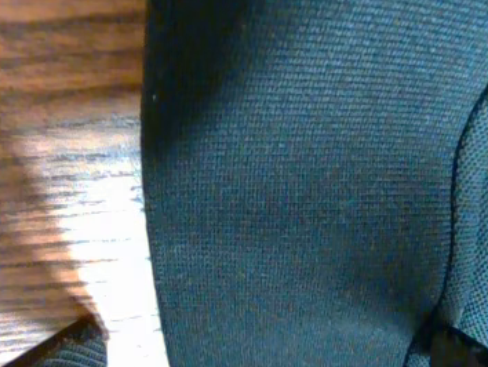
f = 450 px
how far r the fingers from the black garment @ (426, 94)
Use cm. 6.0
